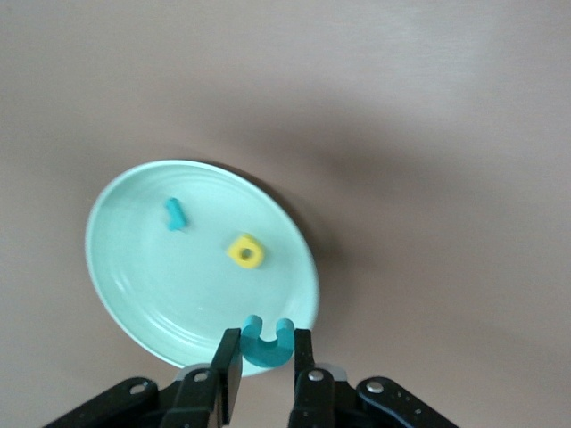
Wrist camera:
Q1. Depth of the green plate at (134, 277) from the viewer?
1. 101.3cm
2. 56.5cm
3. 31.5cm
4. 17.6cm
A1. 3.

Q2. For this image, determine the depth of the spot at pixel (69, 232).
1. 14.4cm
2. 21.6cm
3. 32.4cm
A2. 3.

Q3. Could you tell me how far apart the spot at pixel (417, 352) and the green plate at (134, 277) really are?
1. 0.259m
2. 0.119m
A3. 1.

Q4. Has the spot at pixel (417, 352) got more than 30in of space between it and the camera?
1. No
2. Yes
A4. 1.

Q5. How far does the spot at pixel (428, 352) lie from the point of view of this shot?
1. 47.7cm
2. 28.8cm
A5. 2.

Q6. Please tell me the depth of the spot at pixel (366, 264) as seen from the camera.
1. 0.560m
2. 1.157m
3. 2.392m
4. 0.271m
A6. 4.

